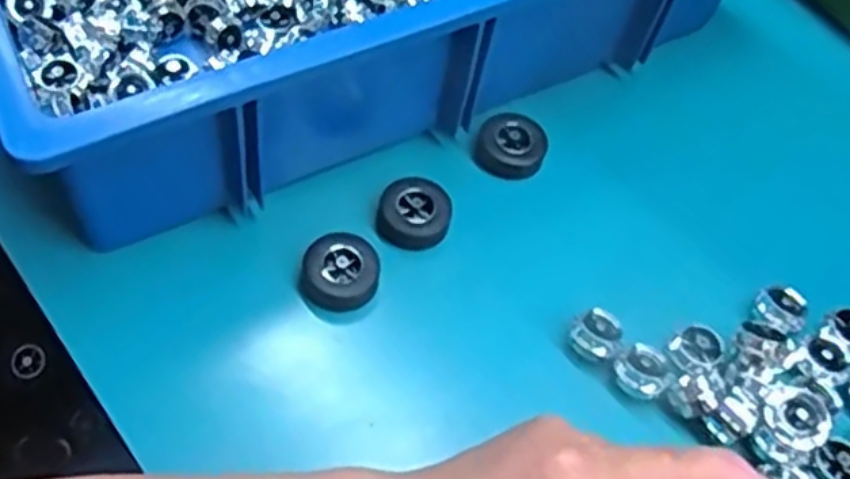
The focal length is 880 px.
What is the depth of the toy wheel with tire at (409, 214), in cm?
44.9
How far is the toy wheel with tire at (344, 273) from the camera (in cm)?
42.2
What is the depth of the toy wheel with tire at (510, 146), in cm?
47.9
